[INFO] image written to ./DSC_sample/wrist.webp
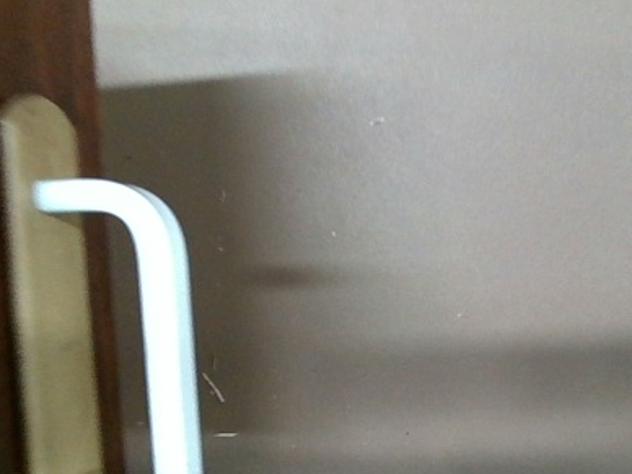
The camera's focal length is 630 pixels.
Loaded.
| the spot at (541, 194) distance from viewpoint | 276 mm |
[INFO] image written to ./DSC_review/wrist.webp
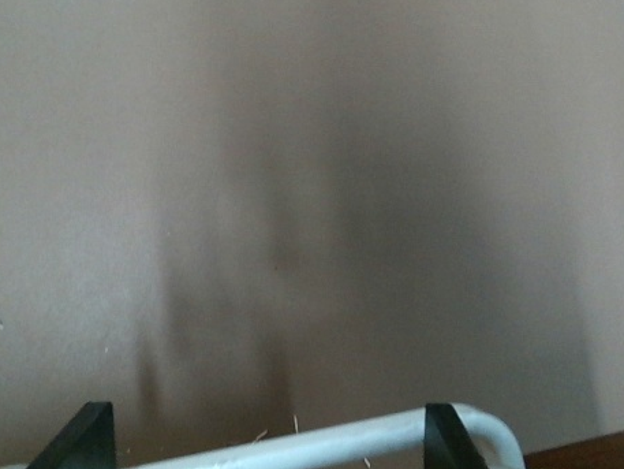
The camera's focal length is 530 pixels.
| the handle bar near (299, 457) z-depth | 160 mm |
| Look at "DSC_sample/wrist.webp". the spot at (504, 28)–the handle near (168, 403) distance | 218 mm |
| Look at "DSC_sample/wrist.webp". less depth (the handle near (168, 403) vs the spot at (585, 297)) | the handle near (168, 403) |
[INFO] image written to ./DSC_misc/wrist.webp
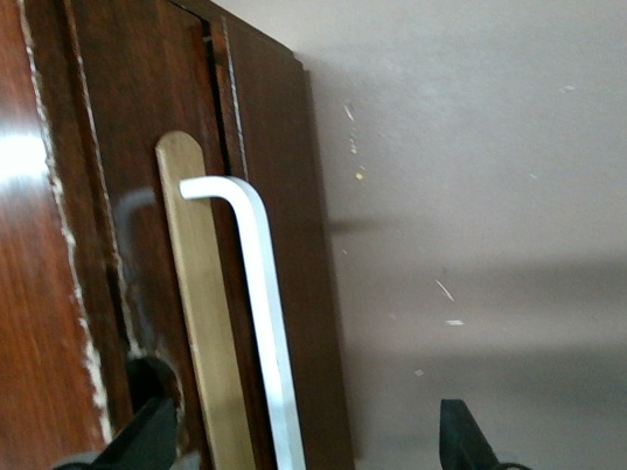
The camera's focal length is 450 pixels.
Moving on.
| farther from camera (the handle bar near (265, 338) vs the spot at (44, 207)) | the handle bar near (265, 338) |
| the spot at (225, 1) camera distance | 338 mm |
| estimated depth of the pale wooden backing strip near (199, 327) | 187 mm |
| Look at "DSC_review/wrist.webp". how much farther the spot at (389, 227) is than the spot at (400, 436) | 148 mm |
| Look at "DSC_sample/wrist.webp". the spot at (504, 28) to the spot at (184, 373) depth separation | 124 mm |
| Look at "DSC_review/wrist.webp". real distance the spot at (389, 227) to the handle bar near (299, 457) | 177 mm |
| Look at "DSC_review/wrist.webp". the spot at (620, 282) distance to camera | 341 mm |
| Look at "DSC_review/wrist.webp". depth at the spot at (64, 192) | 282 mm |
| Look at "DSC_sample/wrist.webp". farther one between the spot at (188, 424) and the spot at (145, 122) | the spot at (145, 122) |
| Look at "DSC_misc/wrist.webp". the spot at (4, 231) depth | 153 mm |
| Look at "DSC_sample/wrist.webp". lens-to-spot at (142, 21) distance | 310 mm |
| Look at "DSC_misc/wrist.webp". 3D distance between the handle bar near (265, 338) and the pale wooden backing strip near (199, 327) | 28 mm |
